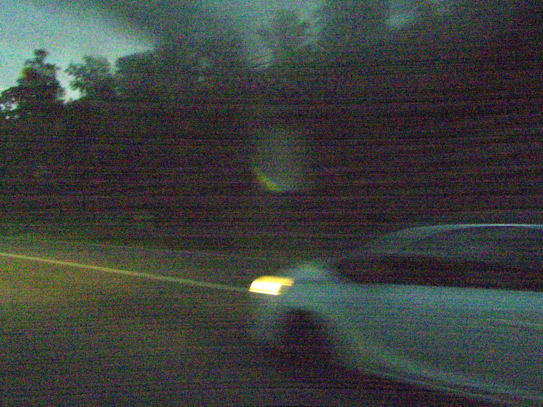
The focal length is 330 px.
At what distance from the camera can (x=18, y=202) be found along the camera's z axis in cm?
3416

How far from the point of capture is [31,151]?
34709 millimetres

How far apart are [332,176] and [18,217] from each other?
2674 centimetres

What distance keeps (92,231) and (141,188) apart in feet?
14.8

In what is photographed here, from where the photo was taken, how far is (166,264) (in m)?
9.47

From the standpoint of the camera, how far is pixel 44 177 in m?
31.6

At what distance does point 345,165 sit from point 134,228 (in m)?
10.1

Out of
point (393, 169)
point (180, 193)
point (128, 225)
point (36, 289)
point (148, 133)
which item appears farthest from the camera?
point (148, 133)

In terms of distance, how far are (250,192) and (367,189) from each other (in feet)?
20.5

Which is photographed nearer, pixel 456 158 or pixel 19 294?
pixel 19 294

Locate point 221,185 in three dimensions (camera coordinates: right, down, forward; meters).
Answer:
(-2.78, -0.97, 18.82)

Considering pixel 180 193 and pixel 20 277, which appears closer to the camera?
pixel 20 277

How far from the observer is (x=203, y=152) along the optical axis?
1951 cm

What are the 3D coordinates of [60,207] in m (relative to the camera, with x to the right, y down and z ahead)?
(-17.56, 0.32, 28.49)

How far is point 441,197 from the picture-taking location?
1257 centimetres

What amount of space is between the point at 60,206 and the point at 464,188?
2970 centimetres

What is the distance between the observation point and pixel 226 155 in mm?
18875

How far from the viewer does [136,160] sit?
23.2 metres

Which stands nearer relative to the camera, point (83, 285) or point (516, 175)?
point (83, 285)

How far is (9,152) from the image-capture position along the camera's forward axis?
3805 centimetres

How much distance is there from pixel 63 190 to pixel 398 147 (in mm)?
27093

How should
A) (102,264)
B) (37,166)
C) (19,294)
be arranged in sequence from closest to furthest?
(19,294)
(102,264)
(37,166)

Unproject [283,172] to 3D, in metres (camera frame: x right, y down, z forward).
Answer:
(0.47, -1.15, 12.98)
